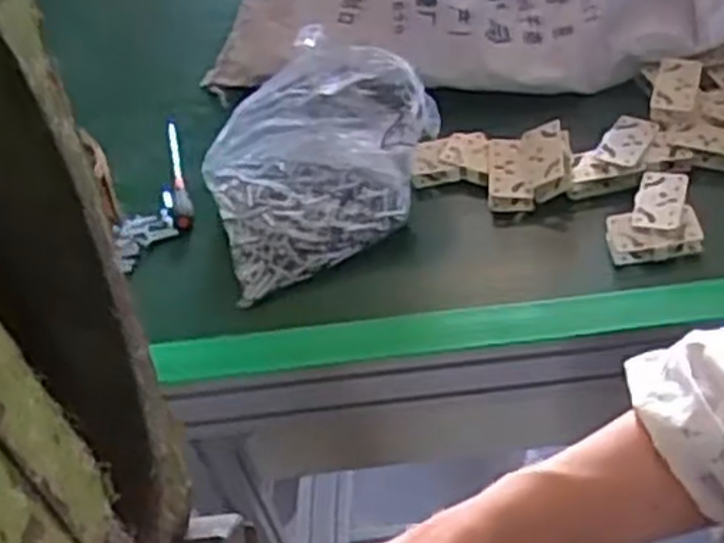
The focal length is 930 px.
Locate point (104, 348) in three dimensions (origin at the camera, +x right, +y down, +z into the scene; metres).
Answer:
(-0.065, 0.019, 0.254)

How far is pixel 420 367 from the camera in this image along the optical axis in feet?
2.548

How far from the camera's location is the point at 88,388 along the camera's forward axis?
257mm

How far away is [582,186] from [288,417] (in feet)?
1.107

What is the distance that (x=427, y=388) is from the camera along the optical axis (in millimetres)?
803

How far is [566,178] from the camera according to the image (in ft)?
2.766

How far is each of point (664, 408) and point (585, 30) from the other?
0.670 m

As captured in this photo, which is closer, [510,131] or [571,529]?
[571,529]

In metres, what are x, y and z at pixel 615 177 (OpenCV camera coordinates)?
(0.239, -0.088, 0.853)

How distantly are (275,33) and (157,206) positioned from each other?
250 millimetres

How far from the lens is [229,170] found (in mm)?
920

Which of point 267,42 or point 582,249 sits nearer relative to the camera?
point 582,249

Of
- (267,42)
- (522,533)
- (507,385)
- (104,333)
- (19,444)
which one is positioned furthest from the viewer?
(267,42)

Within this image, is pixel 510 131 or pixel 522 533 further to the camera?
pixel 510 131

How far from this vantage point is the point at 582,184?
852mm

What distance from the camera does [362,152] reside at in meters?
0.879

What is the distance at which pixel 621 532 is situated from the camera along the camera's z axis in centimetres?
38.9

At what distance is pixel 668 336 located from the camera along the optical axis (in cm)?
74.3

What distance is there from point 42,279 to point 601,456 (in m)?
0.238

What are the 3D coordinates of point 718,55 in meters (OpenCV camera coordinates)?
(0.380, -0.231, 0.943)

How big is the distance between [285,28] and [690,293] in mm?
571

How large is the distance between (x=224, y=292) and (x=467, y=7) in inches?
15.60

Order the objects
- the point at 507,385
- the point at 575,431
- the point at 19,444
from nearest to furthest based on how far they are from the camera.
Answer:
the point at 19,444, the point at 507,385, the point at 575,431
